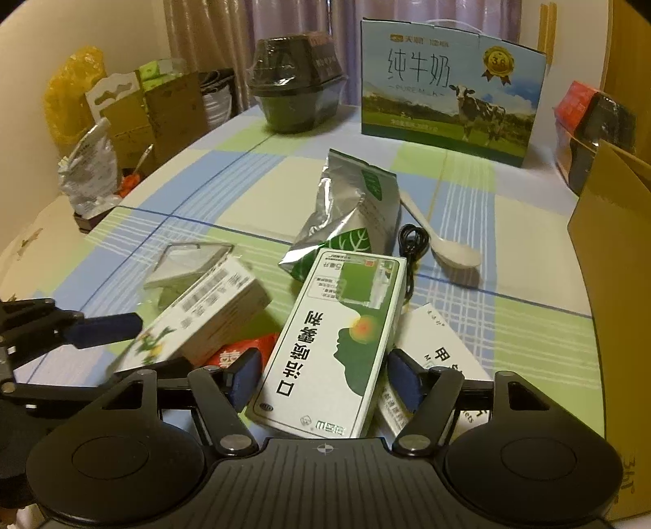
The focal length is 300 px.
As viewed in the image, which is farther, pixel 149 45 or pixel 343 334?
pixel 149 45

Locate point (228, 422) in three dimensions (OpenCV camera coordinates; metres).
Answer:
(-0.022, 0.034, 0.064)

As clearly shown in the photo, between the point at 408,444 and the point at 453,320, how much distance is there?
18.1 cm

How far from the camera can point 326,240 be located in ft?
0.732

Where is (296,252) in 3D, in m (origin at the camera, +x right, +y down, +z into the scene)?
(-0.020, -0.021, 0.224)

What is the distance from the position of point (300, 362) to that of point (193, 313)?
0.080 meters

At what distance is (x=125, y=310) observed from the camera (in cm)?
23.7

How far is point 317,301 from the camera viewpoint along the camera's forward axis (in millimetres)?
152

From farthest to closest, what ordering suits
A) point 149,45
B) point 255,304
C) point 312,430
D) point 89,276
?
point 149,45 > point 89,276 > point 255,304 > point 312,430

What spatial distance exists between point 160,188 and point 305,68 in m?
0.281

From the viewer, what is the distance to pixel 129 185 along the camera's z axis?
848 mm

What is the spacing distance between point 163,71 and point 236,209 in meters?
1.188

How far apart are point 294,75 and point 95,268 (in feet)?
1.245

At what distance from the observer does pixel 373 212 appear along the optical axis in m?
0.247

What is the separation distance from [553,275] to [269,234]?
0.952 ft

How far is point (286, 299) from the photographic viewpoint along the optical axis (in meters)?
0.239

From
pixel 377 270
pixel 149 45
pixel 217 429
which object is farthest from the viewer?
pixel 149 45

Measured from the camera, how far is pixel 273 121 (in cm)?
45.9

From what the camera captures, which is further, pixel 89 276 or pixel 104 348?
pixel 89 276

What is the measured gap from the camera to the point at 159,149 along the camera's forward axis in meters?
0.929

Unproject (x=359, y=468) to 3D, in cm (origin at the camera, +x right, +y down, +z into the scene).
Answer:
(0.7, 3.6, 5.0)

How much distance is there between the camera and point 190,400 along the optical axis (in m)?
0.083

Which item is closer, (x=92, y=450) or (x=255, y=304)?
(x=92, y=450)
